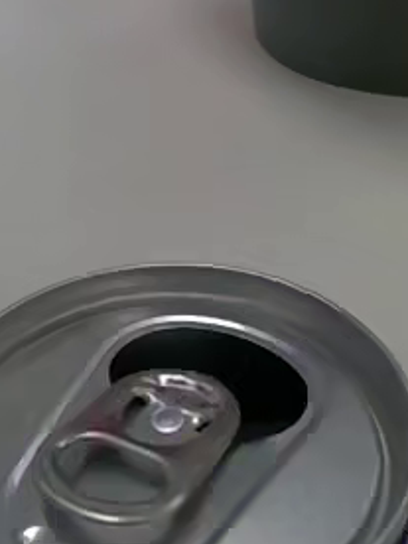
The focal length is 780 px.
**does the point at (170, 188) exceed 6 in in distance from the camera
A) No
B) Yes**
B) Yes

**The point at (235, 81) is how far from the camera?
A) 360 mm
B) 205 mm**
A) 360 mm

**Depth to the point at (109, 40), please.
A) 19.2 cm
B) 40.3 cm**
B) 40.3 cm

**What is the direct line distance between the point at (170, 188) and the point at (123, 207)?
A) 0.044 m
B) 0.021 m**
B) 0.021 m

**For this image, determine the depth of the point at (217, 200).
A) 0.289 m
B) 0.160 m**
A) 0.289 m

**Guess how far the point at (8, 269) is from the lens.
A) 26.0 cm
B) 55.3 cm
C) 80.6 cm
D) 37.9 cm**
A) 26.0 cm

